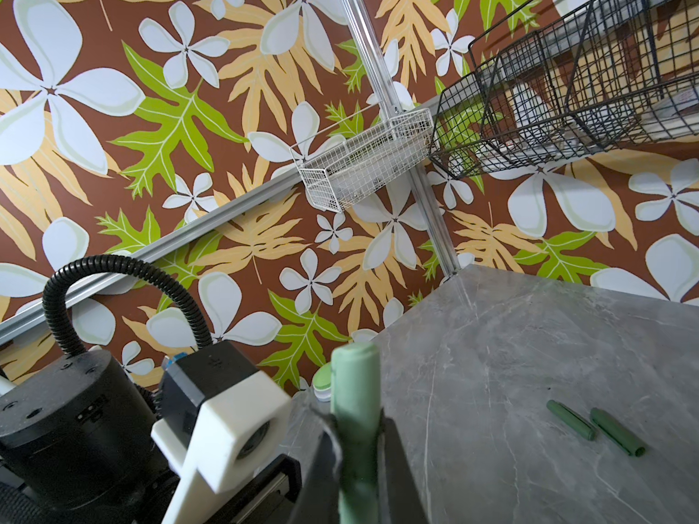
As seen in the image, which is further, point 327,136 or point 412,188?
point 412,188

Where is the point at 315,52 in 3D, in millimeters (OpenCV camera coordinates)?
(-76, -440, 697)

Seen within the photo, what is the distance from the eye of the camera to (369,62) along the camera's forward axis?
73.3 cm

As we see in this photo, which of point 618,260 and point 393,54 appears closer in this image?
point 618,260

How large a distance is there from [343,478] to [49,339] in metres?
0.72

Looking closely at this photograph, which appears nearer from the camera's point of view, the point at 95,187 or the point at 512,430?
the point at 512,430

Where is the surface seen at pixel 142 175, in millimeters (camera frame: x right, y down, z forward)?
(-392, -155, 592)

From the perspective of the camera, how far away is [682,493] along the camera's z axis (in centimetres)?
28.4

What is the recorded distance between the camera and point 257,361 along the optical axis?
2.355 ft

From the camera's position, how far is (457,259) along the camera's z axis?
0.87m

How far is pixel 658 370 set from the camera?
1.260ft

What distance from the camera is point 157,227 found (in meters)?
0.61

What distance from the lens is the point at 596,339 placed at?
46.1 cm

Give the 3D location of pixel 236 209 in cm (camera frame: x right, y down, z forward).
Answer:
(-23.2, -10.0, 63.9)

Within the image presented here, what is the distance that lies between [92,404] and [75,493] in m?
0.04

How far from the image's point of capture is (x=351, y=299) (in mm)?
796

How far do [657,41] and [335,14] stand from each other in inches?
23.70

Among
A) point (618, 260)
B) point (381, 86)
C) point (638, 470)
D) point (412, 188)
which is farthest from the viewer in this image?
point (412, 188)

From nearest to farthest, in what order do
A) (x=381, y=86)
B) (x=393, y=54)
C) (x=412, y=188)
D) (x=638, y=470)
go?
1. (x=638, y=470)
2. (x=393, y=54)
3. (x=381, y=86)
4. (x=412, y=188)

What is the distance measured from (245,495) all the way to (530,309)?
1.883 feet

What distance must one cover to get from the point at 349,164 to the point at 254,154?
0.21 metres

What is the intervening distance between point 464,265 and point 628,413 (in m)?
0.53

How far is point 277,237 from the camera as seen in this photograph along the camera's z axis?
705 millimetres
